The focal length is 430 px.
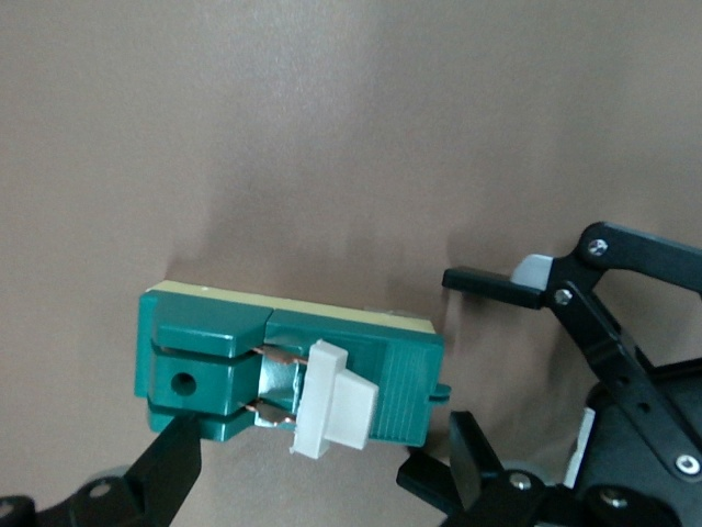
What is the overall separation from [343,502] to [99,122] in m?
0.201

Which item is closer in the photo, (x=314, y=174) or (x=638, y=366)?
(x=638, y=366)

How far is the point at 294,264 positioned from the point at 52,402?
0.134 m

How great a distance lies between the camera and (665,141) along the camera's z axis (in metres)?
0.170

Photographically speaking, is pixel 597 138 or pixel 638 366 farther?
pixel 597 138

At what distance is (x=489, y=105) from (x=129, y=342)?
0.185 metres

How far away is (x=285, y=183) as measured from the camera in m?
0.176

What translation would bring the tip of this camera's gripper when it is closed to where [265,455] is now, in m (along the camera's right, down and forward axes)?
(-0.030, 0.029, 0.034)

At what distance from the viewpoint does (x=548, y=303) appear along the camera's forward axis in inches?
5.61

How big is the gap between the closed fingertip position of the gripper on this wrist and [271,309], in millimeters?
48

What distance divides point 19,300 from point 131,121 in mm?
96

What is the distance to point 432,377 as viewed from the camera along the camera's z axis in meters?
0.156

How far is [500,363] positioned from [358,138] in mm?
116

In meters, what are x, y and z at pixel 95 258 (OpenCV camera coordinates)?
(-0.112, -0.003, 0.184)

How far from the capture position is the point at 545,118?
0.169 meters

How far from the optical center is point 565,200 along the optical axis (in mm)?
175

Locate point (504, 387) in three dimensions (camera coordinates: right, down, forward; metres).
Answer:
(0.068, 0.055, 0.191)

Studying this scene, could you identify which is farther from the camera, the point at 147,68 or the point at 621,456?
the point at 147,68

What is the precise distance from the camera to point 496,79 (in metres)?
0.167

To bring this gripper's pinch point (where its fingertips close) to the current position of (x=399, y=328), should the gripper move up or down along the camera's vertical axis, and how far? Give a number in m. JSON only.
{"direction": "up", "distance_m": 0.035}

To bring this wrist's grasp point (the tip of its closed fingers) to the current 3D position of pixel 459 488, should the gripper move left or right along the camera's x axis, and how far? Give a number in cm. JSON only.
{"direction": "right", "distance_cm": 4.5}

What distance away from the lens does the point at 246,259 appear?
0.598ft

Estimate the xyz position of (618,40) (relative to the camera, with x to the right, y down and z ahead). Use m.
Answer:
(0.103, -0.087, 0.163)

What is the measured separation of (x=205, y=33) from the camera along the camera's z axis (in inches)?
6.53

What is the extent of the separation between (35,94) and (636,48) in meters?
0.241
